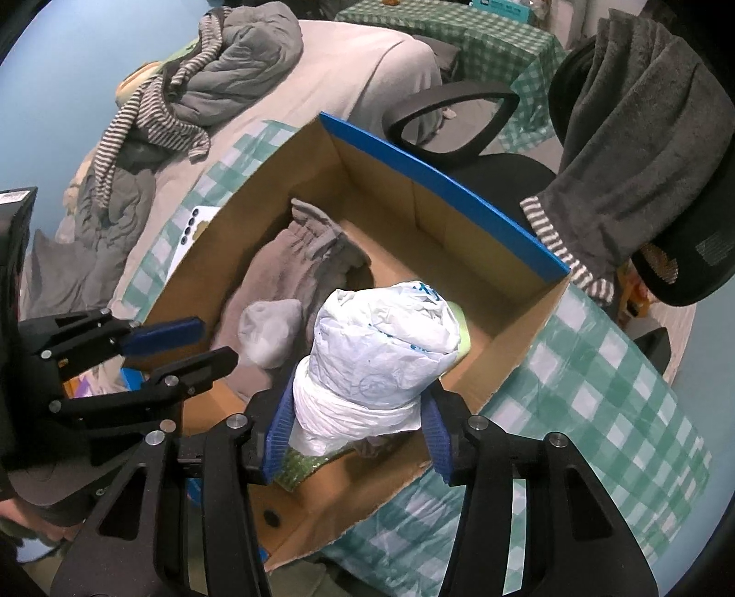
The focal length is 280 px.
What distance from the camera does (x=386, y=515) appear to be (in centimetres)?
22.0

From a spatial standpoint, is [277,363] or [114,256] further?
[114,256]

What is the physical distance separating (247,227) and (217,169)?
224mm

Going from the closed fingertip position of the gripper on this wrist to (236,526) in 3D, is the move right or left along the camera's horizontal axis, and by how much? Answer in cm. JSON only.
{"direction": "left", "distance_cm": 2.6}

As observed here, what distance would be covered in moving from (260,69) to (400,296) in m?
0.998

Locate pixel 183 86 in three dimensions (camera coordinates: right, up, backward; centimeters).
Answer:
(-59.0, 72.5, -62.9)

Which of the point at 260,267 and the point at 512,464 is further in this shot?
the point at 260,267

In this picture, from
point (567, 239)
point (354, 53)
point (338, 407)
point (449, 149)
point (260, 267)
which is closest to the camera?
point (338, 407)

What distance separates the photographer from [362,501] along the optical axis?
0.157 meters

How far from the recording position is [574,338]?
0.699ft

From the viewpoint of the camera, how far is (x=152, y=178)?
0.817 meters

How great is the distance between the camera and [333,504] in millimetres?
213

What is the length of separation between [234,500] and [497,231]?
184 mm

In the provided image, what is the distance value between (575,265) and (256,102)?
3.381ft

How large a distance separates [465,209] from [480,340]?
12.3 cm

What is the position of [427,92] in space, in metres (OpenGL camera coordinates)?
(0.128, 0.364, -0.396)

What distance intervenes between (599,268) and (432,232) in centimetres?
39.5

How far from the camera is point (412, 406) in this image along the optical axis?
9.4 cm

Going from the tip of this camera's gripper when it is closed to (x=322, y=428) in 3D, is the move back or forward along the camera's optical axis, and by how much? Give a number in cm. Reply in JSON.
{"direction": "back", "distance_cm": 3.7}

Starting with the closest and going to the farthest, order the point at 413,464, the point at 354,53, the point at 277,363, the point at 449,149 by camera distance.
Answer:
the point at 413,464
the point at 277,363
the point at 354,53
the point at 449,149

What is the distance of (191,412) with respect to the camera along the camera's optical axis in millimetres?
244

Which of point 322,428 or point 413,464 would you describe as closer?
point 322,428

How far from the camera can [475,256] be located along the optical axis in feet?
0.718

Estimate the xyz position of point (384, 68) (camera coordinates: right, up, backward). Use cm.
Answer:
(9.2, 74.6, -69.6)

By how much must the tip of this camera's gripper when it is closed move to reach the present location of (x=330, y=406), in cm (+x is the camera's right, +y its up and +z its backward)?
(-0.9, 0.1, 4.2)

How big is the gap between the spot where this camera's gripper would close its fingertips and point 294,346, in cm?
11.2

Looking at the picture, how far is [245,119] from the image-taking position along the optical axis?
29.73 inches
